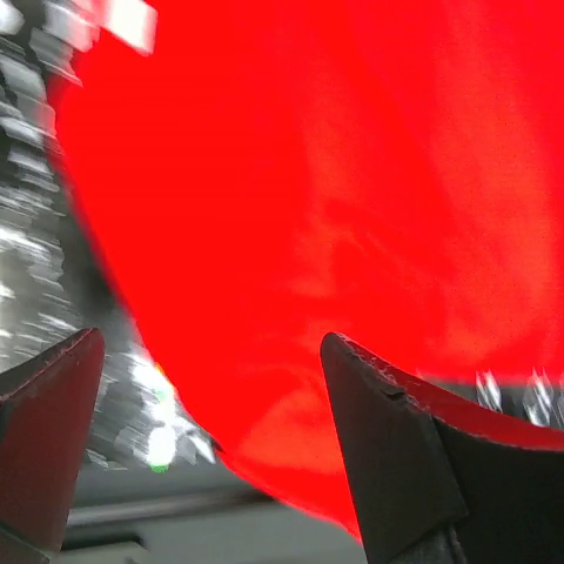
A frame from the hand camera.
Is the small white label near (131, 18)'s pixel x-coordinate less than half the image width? Yes.
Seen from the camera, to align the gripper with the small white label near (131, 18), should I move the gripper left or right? Left.
